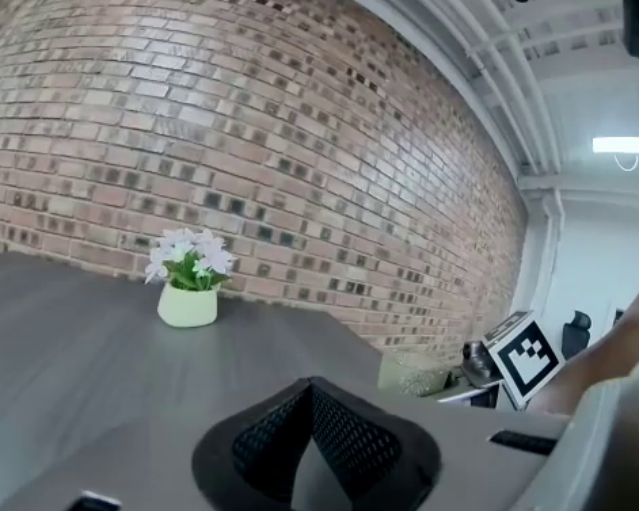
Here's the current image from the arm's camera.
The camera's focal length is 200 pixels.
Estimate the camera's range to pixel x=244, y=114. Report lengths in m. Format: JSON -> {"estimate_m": 0.594}
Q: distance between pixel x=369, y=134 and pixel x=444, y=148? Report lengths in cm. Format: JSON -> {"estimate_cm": 60.4}
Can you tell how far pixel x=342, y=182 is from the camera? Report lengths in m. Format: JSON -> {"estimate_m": 0.782}
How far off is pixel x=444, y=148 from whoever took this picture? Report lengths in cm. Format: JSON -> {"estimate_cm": 106.7}
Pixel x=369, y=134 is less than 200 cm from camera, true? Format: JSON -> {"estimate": true}
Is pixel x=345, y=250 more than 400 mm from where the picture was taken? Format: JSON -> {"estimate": true}
